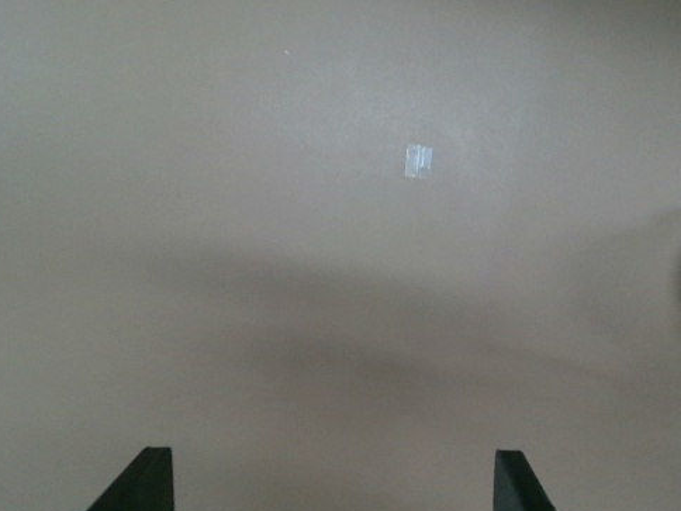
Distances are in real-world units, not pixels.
Straight-line distance, pixel x=563, y=339 to pixel x=597, y=349? Roughly is fine.
4 centimetres
how far away is pixel x=10, y=299 from pixel x=434, y=421
1: 119 centimetres
2: 28 centimetres
3: 73 centimetres
4: 45 centimetres
4
Estimate the camera's range to pixel x=434, y=421.
1: 26 centimetres
2: 55 centimetres
2
How far into the scene is pixel x=132, y=303, counting from the camera?
1: 56 centimetres
2: 26 centimetres
3: 18 centimetres
4: 38 centimetres
1
